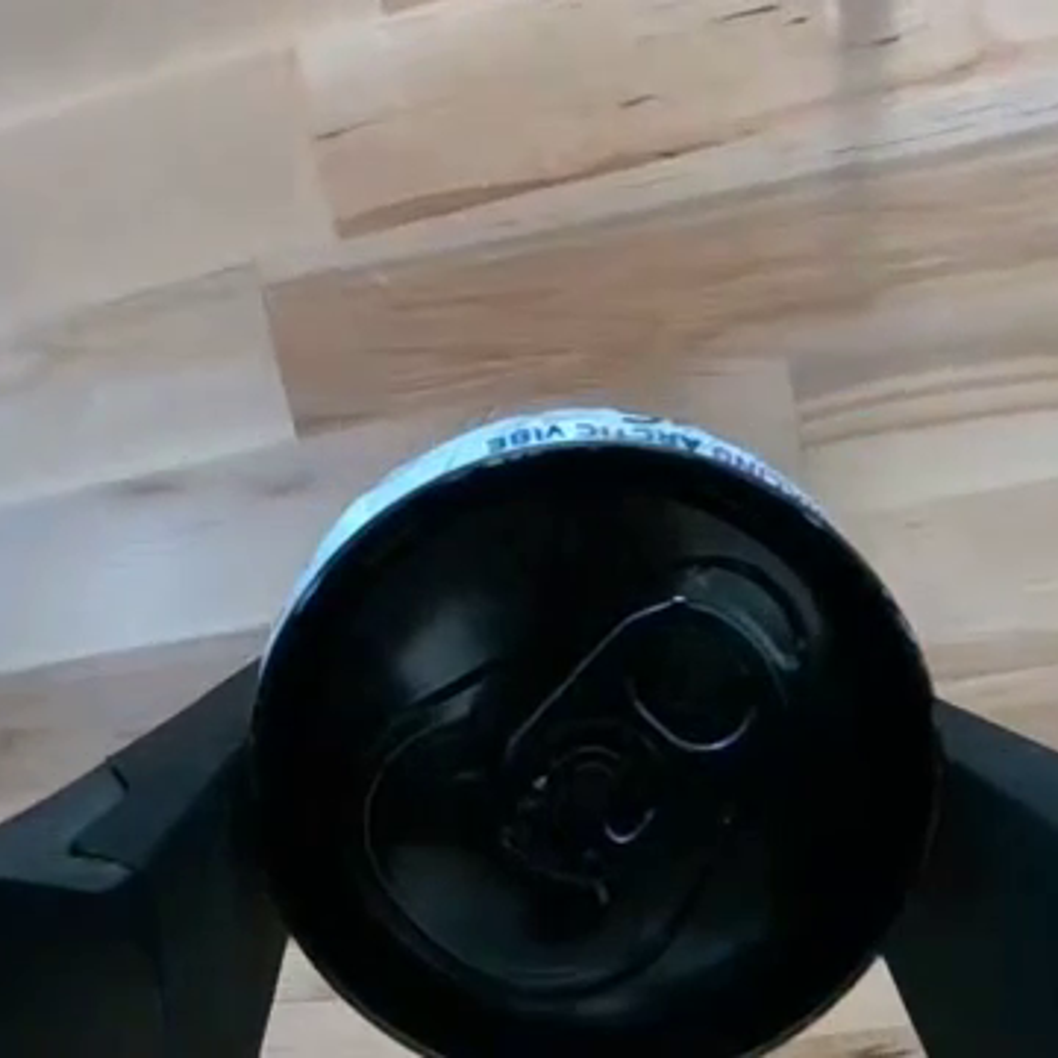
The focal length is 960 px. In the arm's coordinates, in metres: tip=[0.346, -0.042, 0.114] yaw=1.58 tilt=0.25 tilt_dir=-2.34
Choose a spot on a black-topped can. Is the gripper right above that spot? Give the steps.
Black-topped can: at (592, 747)
Where the gripper would land: (599, 692)
Error right in the picture ≈ 0.002 m
Error up in the picture ≈ 0.004 m
Picture right, in the arm's axes = (cos(yaw), sin(yaw)) = (cos(1.58), sin(1.58)) = (-0.009, 1.000)
Picture up, in the arm's axes = (-sin(yaw), cos(yaw)) = (-1.000, -0.009)
Move = error right * picture right + error up * picture up = 0.002 * (-0.009, 1.000) + 0.004 * (-1.000, -0.009) = (-0.004, 0.002) m
Goal = tip + move = (0.346, -0.042) + (-0.004, 0.002) = (0.342, -0.040) m
Length of the move = sqrt((-0.004)^2 + 0.002^2) = 0.004 m
Lined up (within 0.02 m)? 0.004 < 0.02, so yes
